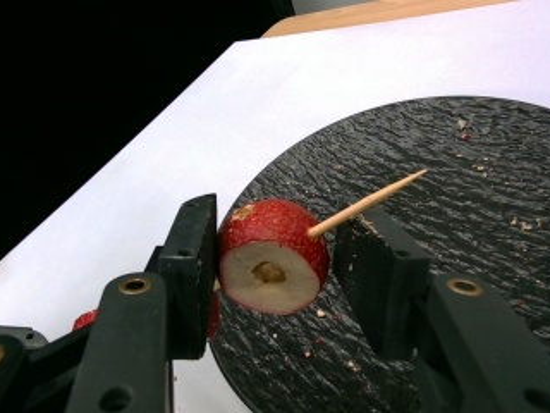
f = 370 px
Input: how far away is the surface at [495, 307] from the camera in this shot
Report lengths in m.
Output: 0.067m
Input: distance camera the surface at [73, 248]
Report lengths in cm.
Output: 38.1cm
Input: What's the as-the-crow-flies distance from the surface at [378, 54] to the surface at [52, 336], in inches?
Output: 15.0in
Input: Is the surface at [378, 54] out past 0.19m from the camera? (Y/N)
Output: Y
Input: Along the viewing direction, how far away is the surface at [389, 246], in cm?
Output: 7.9cm
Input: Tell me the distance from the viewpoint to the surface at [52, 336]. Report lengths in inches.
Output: 11.6in
